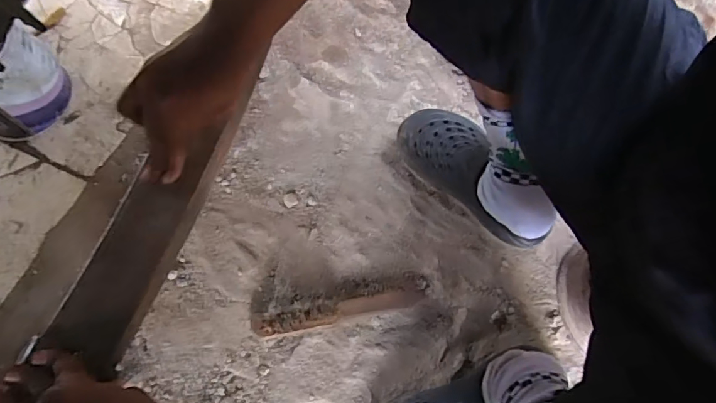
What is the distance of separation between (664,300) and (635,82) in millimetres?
196

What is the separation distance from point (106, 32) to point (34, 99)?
7.40 inches

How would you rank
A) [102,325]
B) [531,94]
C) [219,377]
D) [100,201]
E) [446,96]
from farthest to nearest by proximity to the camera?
[446,96]
[100,201]
[219,377]
[531,94]
[102,325]

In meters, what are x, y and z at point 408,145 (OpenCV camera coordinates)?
(0.076, -0.084, 0.723)

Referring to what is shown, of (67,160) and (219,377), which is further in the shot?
(67,160)

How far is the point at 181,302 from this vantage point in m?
0.668

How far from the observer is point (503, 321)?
0.698 metres

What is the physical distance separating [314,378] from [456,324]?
210 millimetres

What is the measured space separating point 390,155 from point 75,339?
0.491 metres

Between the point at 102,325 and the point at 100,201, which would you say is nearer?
the point at 102,325

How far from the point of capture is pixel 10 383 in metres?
0.380

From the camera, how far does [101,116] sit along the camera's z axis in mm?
759

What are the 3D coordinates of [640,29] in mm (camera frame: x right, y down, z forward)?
(252, -154, 431)

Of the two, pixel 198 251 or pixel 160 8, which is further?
pixel 160 8

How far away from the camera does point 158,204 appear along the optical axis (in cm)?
47.0

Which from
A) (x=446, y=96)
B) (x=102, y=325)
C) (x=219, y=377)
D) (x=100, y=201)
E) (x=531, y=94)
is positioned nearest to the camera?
(x=102, y=325)

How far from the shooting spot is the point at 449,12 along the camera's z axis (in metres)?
0.451

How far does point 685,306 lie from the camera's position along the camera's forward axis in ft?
1.219

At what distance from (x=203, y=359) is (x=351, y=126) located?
1.314 ft

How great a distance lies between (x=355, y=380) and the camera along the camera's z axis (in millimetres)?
653

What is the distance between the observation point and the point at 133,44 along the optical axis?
0.803 m

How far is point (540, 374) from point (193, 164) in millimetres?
449

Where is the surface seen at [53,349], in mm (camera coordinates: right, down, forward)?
(-244, 119, 390)
